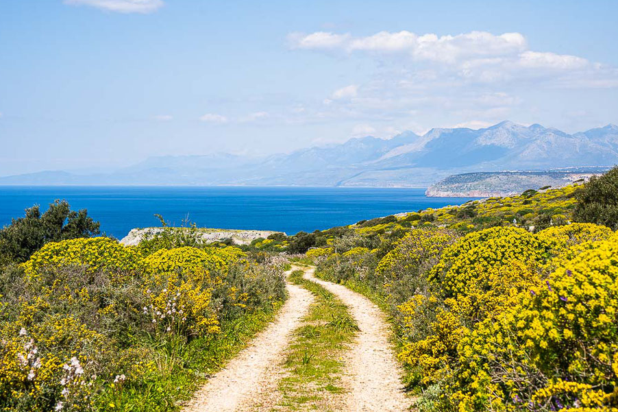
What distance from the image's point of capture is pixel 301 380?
372 inches

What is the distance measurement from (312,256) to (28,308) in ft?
104

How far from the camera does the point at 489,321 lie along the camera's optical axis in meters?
6.96

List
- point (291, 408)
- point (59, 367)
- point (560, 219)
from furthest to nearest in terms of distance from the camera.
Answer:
point (560, 219) > point (291, 408) > point (59, 367)

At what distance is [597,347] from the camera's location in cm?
437

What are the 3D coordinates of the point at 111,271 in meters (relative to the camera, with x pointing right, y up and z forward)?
(-5.50, -1.84, 12.92)

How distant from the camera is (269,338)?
13.4 meters

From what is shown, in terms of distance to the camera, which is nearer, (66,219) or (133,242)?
(66,219)

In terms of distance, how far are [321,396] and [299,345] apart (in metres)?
3.99

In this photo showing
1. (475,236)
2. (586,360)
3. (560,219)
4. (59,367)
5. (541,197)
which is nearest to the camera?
(586,360)

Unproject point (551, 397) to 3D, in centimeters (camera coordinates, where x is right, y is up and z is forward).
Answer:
(251, -199, 458)

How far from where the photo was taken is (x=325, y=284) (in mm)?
25405

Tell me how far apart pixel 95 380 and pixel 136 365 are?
44.2 inches

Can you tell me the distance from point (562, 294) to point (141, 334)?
29.2 ft

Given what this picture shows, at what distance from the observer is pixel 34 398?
5354 millimetres

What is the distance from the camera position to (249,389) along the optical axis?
907cm

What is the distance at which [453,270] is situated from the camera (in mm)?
11555

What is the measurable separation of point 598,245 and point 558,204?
38.9 meters

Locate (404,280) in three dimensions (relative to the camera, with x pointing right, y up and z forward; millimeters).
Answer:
(3592, -2785, 16887)

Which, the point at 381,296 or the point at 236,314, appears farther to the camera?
the point at 381,296

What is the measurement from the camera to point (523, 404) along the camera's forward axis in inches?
195

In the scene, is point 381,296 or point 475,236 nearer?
point 475,236

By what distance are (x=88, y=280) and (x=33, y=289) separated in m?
1.40
